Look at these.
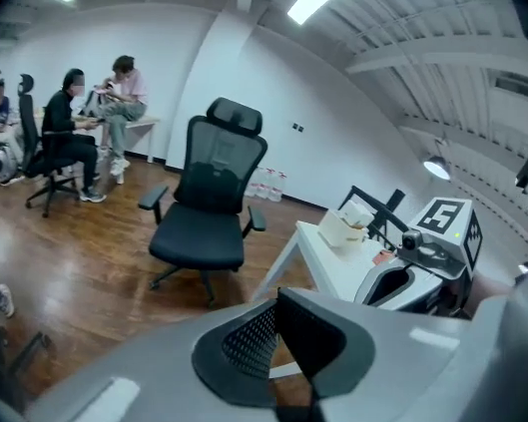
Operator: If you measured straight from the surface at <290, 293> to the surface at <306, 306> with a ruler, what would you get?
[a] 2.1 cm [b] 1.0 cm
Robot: [a] 2.1 cm
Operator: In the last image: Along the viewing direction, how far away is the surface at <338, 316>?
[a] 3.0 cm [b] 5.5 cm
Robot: [b] 5.5 cm
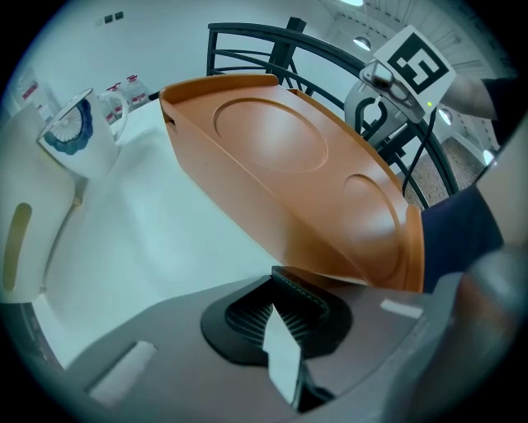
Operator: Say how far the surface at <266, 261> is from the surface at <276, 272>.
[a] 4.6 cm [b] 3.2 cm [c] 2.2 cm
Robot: [c] 2.2 cm
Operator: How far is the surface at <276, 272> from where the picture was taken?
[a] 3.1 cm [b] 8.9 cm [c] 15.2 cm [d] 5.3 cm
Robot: [b] 8.9 cm
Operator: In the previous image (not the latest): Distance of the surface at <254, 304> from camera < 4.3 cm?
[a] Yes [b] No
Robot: [b] No
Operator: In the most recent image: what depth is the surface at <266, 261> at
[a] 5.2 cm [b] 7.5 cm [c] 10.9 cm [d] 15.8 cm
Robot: [c] 10.9 cm
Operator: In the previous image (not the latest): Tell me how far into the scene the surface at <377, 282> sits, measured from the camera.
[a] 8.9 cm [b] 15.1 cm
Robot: [b] 15.1 cm
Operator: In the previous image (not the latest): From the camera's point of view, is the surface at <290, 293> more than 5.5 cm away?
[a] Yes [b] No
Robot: [a] Yes
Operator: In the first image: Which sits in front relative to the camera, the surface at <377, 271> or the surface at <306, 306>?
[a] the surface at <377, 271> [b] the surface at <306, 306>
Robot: [b] the surface at <306, 306>
